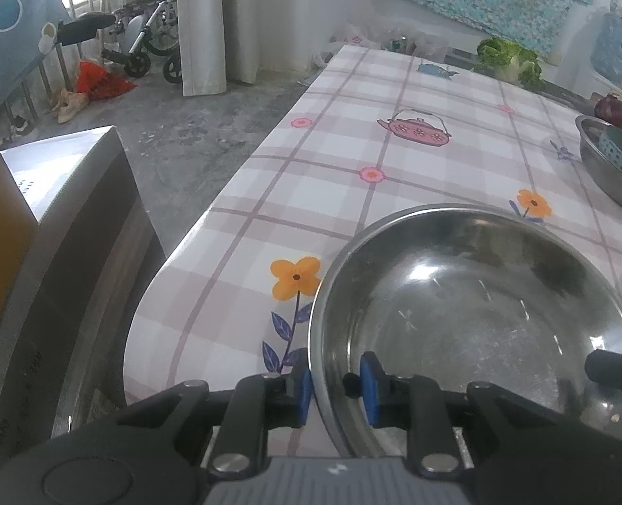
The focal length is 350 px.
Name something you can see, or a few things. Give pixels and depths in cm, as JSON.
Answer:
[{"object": "worktop", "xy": [333, 143], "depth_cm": 31.5}]

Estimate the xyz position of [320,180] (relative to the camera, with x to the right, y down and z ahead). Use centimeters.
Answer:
(0.7, -5.7, 27.6)

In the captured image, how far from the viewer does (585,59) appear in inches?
52.61

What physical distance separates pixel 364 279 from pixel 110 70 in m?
2.161

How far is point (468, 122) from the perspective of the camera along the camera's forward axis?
1.178 feet

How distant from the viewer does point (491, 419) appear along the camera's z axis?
66 millimetres

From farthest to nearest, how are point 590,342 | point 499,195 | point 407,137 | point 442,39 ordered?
point 442,39, point 407,137, point 499,195, point 590,342

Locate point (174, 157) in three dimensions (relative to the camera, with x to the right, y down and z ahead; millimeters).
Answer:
(-484, -340, 1153)

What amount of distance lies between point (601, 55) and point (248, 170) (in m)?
2.100

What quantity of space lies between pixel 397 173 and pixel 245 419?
251mm

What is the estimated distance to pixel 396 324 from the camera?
173 millimetres

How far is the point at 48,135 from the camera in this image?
1.410m

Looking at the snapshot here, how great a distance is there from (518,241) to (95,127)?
5.829ft

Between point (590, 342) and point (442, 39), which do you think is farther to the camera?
point (442, 39)

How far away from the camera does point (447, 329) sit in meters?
0.172

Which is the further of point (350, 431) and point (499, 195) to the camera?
point (499, 195)

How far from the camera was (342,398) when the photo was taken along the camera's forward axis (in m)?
0.134

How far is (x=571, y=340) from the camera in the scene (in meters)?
0.161
